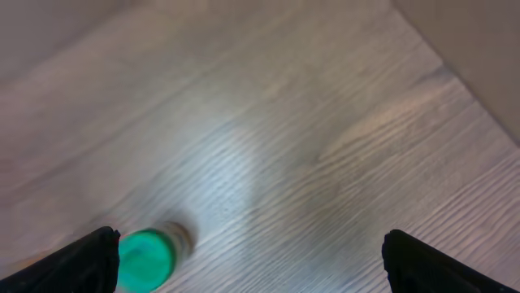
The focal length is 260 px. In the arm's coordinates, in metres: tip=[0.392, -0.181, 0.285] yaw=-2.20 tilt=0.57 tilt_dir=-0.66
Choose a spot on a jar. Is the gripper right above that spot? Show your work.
Jar: pixel (146, 260)
Where the gripper would land: (254, 198)
Gap right in the image ≈ -0.119 m
Gap up in the image ≈ -0.062 m
Image right, in the arm's axes = (cos(yaw), sin(yaw)) = (cos(-2.20), sin(-2.20)) = (-0.589, -0.808)
Image up, in the arm's axes = (-sin(yaw), cos(yaw)) = (0.808, -0.589)
Move = gap right · image right + gap up · image up = -0.119 · (-0.589, -0.808) + (-0.062) · (0.808, -0.589) = (0.020, 0.133) m
New position = tip + move = (0.392, -0.181) + (0.020, 0.133) = (0.412, -0.048) m
Length of the move = √(0.020² + 0.133²) = 0.134 m
Lined up (within 0.02 m)? 0.134 ≥ 0.02, so no
